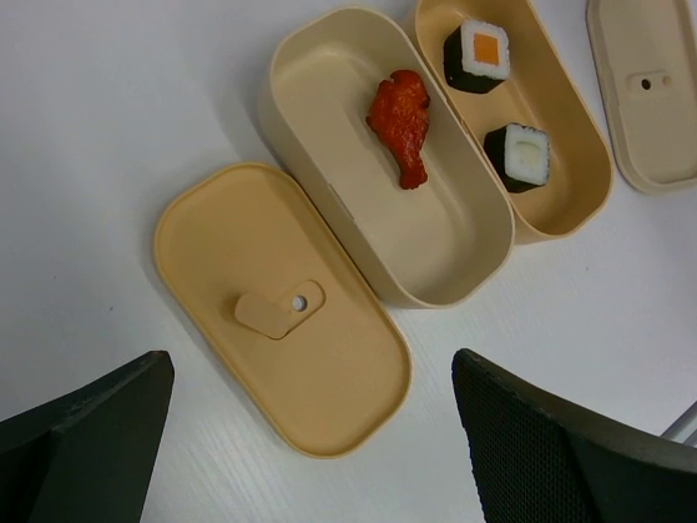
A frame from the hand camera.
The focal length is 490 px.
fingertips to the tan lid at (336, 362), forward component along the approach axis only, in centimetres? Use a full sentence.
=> The axial distance from the jaws to the tan lid at (336, 362) is 8.7 centimetres.
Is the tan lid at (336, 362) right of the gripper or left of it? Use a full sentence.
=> Measured against the claw, the tan lid at (336, 362) lies right.
